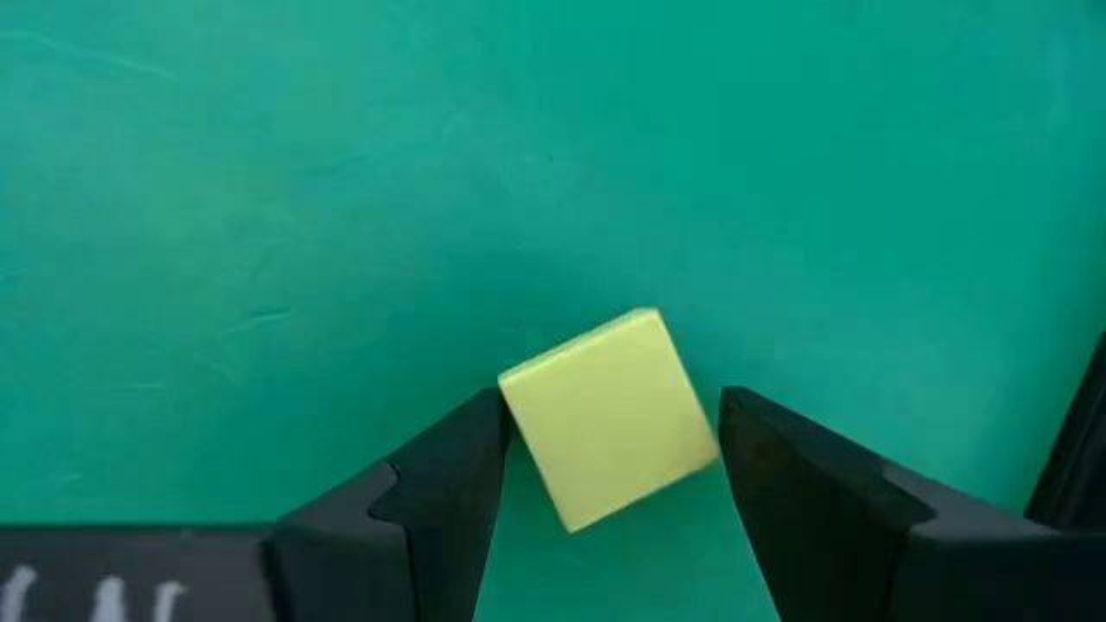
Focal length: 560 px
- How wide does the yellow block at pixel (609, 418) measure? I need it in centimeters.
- 3.0 centimeters.
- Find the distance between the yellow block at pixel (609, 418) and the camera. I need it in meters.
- 0.095 meters.
